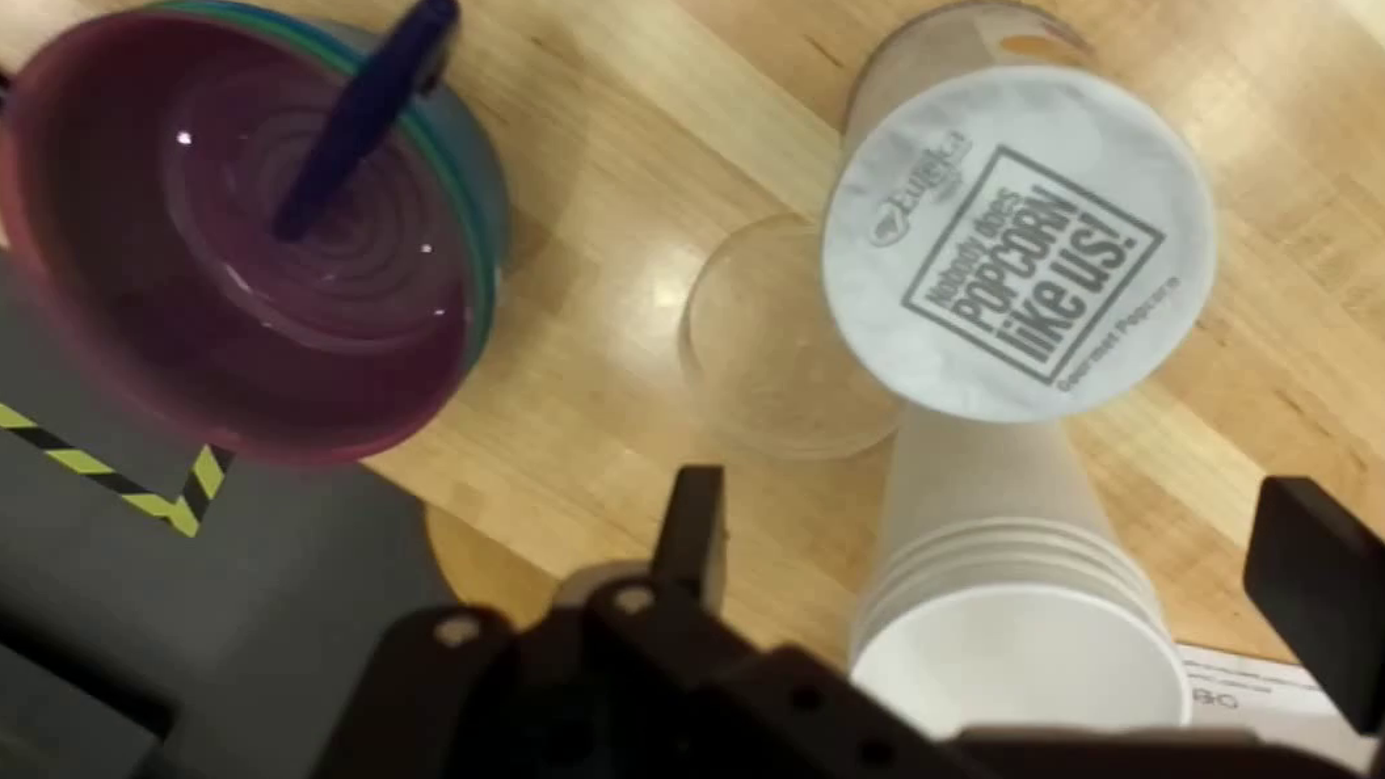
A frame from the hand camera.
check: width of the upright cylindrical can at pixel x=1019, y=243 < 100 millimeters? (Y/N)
Y
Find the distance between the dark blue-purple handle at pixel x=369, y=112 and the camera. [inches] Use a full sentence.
The depth of the dark blue-purple handle at pixel x=369, y=112 is 7.7 inches.
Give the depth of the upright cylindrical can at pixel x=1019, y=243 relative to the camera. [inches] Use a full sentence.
The upright cylindrical can at pixel x=1019, y=243 has a depth from the camera of 7.5 inches.
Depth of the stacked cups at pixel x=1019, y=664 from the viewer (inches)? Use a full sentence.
The range from the camera to the stacked cups at pixel x=1019, y=664 is 8.5 inches.
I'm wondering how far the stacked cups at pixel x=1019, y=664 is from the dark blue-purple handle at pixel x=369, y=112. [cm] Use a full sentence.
The vector from the dark blue-purple handle at pixel x=369, y=112 to the stacked cups at pixel x=1019, y=664 has a length of 18.2 centimeters.
